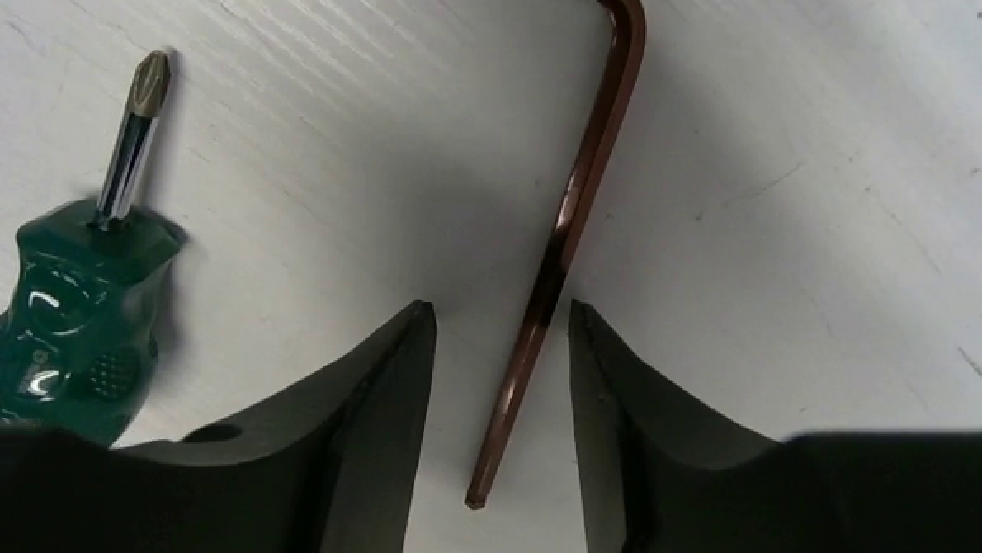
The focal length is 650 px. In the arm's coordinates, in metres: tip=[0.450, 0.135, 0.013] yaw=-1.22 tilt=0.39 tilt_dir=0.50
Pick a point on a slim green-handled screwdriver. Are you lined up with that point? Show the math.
Slim green-handled screwdriver: at (78, 349)
Where the gripper would land: (501, 314)
Error right in the picture ≈ -0.085 m
Error up in the picture ≈ 0.003 m
Picture right, in the arm's axes = (cos(yaw), sin(yaw)) = (cos(-1.22), sin(-1.22)) = (0.344, -0.939)
Picture up, in the arm's axes = (-sin(yaw), cos(yaw)) = (0.939, 0.344)
Move = error right * picture right + error up * picture up = -0.085 * (0.344, -0.939) + 0.003 * (0.939, 0.344) = (-0.026, 0.081) m
Target = tip + move = (0.450, 0.135) + (-0.026, 0.081) = (0.424, 0.216) m
Distance to move = sqrt((-0.026)^2 + 0.081^2) = 0.085 m
Lined up (within 0.02 m)? 0.085 >= 0.02, so no
